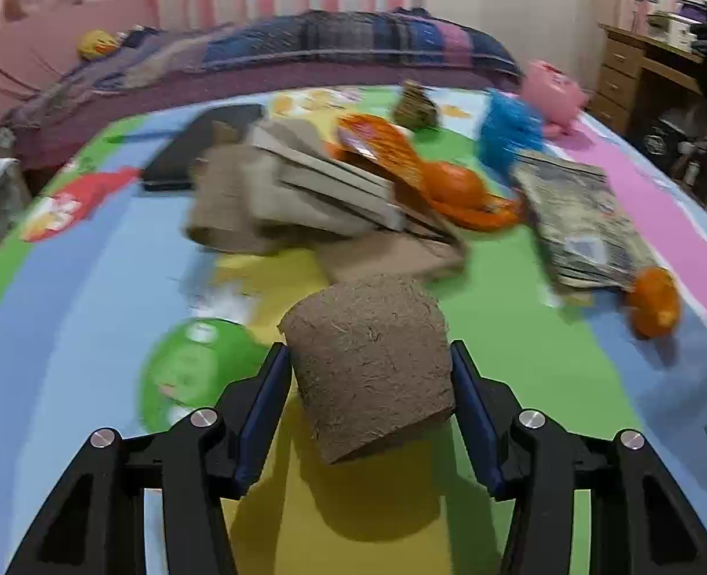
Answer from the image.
The distance between the lens and the brown fibre pot at (x=370, y=375) is 101mm.
The distance between the lens and the spot at pixel (x=546, y=60) is 1948mm.
The distance between the lens and the spot at pixel (x=155, y=502) is 102mm.
The distance between the lens and the spot at pixel (x=429, y=382) is 99mm.
The distance between the lens and the spot at pixel (x=94, y=264) is 195mm.
The distance between the lens and the spot at pixel (x=486, y=459) is 71mm.
The distance from the camera to the spot at pixel (x=345, y=368) is 105mm.
